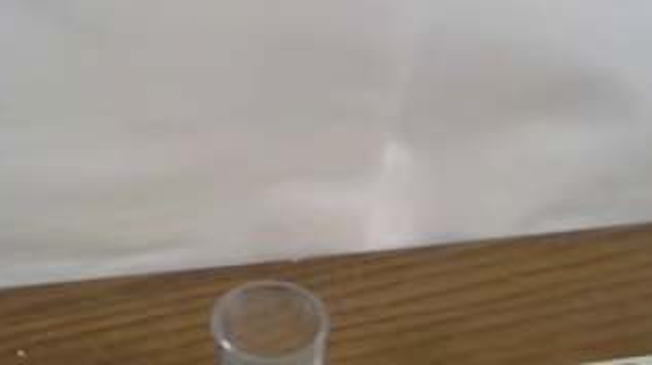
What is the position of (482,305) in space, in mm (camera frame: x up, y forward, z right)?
(-53, 298, 67)

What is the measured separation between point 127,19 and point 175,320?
12.1 centimetres

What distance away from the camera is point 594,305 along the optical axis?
0.305 m

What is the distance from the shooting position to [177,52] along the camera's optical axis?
0.240m

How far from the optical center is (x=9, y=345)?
251mm

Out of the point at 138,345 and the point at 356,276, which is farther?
the point at 356,276

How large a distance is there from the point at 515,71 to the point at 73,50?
17.7cm

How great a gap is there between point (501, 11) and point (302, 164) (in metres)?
0.100

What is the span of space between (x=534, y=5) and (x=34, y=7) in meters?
0.188

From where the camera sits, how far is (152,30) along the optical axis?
23.3 cm

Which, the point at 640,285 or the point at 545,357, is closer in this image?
the point at 545,357

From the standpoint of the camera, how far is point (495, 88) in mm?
289

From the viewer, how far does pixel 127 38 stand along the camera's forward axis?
9.13 inches

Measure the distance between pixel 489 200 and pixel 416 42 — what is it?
95 millimetres

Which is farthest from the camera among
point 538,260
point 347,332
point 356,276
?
point 538,260

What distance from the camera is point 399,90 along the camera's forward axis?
0.907ft

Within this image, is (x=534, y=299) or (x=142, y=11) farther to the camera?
(x=534, y=299)

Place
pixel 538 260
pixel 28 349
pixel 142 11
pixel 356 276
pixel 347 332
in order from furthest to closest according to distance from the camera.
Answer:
pixel 538 260
pixel 356 276
pixel 347 332
pixel 28 349
pixel 142 11

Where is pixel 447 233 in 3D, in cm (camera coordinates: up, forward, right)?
(-2.4, 32.9, 5.7)

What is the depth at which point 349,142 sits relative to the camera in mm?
284

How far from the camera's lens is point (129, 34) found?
0.758ft

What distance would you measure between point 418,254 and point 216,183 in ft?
0.345

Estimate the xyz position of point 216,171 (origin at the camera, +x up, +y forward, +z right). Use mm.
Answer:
(5, 273, -45)
